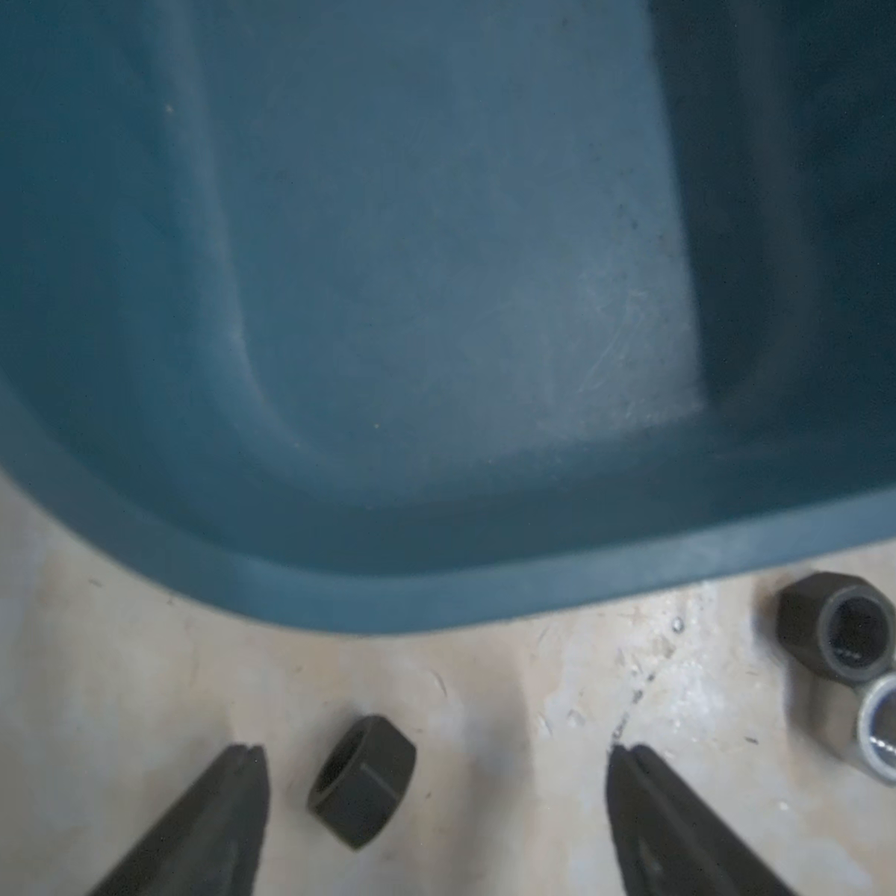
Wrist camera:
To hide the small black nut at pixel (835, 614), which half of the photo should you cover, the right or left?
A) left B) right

B) right

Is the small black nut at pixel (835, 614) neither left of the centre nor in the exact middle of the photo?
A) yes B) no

A) yes

